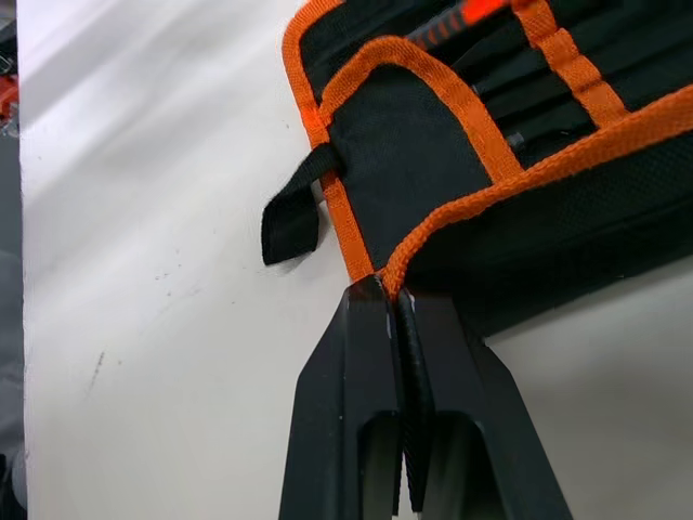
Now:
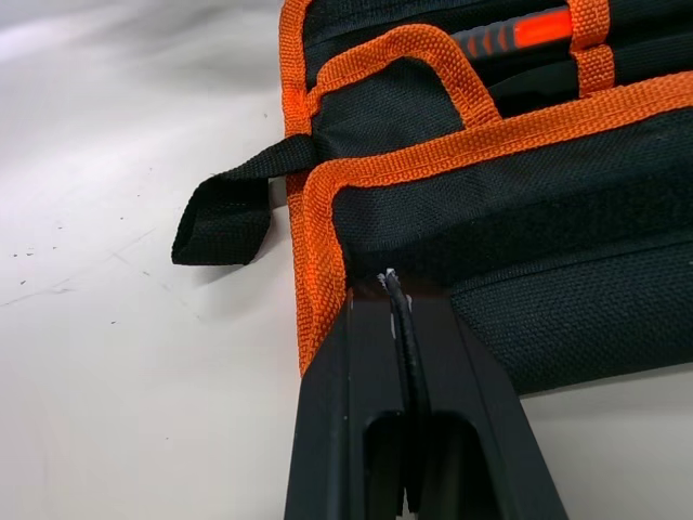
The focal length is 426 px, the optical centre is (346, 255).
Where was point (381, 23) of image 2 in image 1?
[357, 39]
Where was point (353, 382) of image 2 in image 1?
on the gripper
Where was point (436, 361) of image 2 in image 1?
on the gripper
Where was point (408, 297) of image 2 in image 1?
on the gripper
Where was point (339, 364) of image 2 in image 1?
on the gripper
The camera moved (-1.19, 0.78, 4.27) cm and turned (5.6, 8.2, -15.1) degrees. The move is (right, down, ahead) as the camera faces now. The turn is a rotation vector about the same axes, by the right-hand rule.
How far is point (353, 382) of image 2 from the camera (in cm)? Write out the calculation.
In image 1: it moves with the camera, so can't triangulate
Depth ≈ 6.1 cm
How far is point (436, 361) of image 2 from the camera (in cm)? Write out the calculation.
In image 1: it moves with the camera, so can't triangulate
Depth ≈ 6.5 cm
